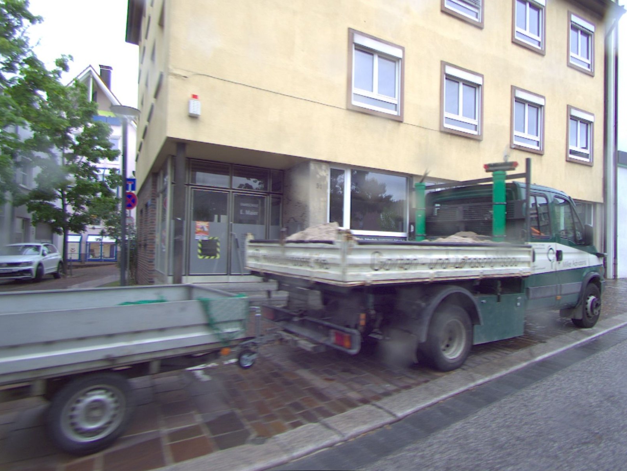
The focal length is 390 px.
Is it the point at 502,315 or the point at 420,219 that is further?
the point at 420,219

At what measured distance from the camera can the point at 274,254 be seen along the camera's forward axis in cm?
450

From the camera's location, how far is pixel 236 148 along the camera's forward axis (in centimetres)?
833

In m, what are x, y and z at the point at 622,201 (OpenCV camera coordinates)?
(12.41, -1.28, 15.26)

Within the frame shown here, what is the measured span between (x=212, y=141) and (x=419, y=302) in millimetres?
5570

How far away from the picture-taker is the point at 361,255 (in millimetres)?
3595

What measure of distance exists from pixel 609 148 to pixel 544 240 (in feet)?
41.5

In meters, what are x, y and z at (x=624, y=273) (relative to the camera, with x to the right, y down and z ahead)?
(12.50, 1.46, 15.25)

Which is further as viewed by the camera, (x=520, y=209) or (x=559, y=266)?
(x=559, y=266)

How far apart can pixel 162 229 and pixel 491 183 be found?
7.42 metres

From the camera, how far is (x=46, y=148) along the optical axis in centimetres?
2182

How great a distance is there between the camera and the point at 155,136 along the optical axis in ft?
29.0

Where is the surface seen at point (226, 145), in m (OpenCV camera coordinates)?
(-1.80, -1.79, 8.03)

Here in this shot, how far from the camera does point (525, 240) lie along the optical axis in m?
5.41

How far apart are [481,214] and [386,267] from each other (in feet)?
8.96

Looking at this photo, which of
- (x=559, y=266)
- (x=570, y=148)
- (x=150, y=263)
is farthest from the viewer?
(x=570, y=148)

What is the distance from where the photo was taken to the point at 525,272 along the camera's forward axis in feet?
16.5

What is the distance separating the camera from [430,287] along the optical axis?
435 cm

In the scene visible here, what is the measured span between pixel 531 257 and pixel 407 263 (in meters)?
2.68

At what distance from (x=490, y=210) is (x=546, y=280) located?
4.78 feet

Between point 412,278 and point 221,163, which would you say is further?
point 221,163

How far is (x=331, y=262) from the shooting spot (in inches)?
141

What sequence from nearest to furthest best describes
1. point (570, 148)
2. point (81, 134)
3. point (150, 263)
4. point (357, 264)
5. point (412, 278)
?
point (357, 264) → point (412, 278) → point (150, 263) → point (570, 148) → point (81, 134)
